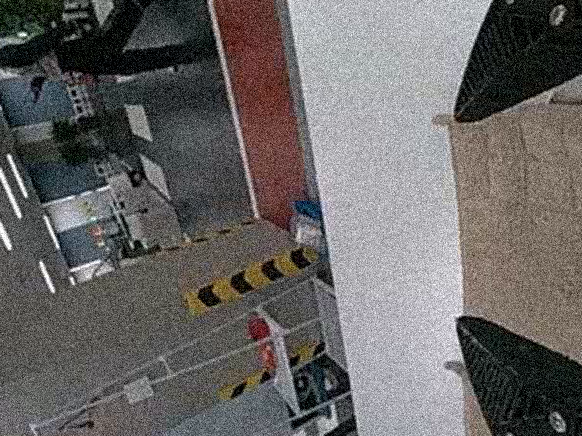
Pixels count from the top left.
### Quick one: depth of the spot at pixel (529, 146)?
0.25 m

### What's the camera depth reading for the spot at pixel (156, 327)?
2.09 m

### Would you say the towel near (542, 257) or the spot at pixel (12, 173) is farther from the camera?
The spot at pixel (12, 173)

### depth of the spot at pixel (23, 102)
12.75 m

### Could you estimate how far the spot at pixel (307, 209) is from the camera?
2.27 m

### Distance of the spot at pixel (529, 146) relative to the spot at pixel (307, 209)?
2.01 m

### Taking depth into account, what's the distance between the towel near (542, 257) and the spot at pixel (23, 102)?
15.44 m

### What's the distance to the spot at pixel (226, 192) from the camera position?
3.83 m

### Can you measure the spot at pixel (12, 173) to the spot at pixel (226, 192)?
9.19 m

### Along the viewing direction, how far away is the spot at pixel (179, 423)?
2.30 m

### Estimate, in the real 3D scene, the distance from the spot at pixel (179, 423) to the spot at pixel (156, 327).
0.63 m

